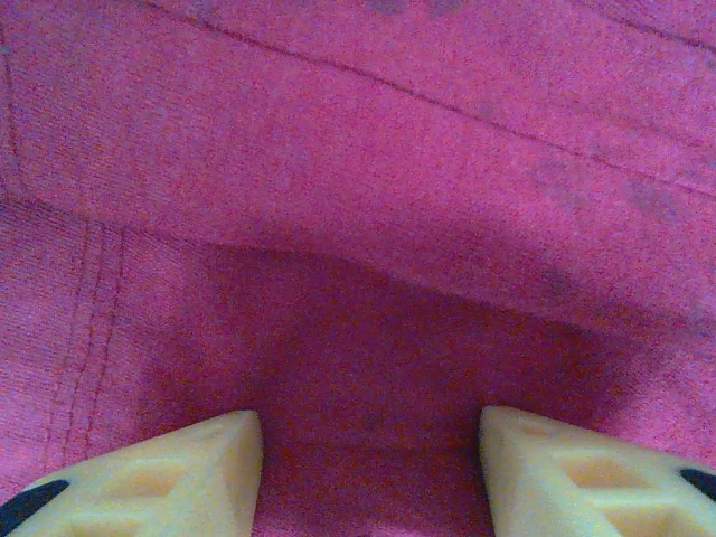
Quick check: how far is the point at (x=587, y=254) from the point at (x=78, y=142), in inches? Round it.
around 4in
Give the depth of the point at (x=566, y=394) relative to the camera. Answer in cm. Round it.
around 9cm
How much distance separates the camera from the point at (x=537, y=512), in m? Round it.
around 0.06m
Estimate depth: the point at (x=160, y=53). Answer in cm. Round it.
around 7cm
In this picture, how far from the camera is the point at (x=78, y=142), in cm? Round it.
around 8cm
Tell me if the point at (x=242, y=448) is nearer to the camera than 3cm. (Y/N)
N
